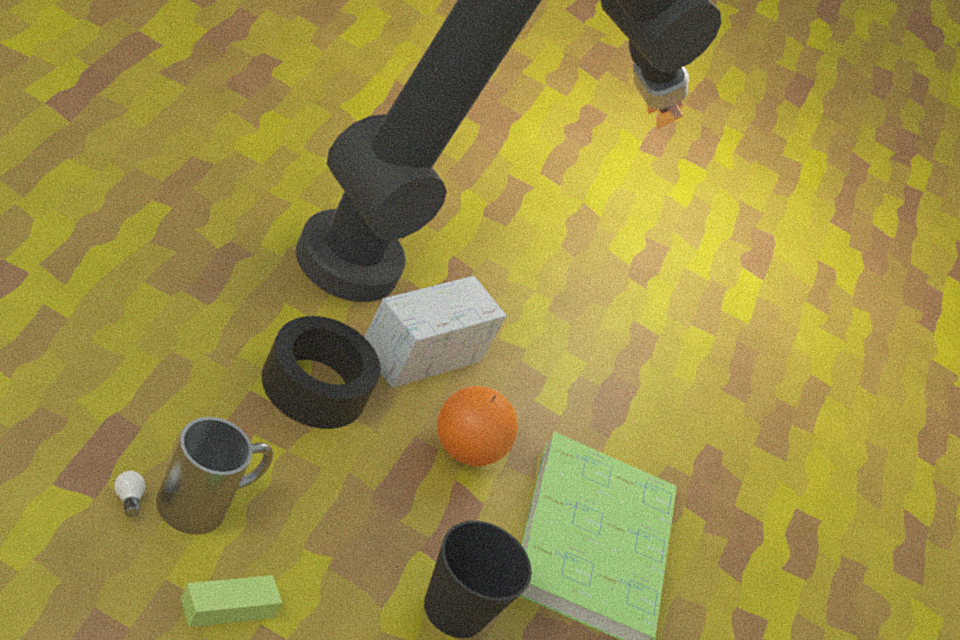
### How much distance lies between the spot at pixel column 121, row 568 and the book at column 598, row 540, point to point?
0.49 metres.

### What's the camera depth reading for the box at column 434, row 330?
1.69 metres.

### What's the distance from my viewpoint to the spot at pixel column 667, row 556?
1.70 metres.

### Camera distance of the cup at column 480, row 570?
1.55 metres.

